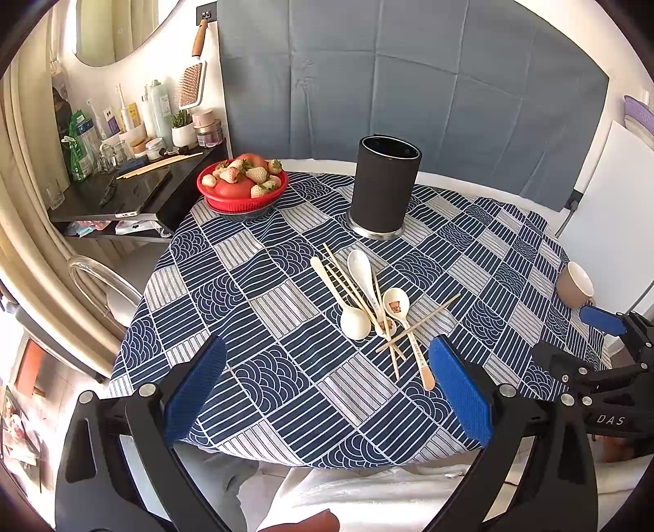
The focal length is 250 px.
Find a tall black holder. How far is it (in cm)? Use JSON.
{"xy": [387, 163], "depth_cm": 34.7}
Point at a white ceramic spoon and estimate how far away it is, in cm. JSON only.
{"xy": [396, 300], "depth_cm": 35.8}
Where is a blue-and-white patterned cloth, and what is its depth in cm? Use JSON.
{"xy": [301, 394], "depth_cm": 27.0}
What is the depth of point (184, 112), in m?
0.506
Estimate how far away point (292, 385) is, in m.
0.277
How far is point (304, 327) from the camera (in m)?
0.327
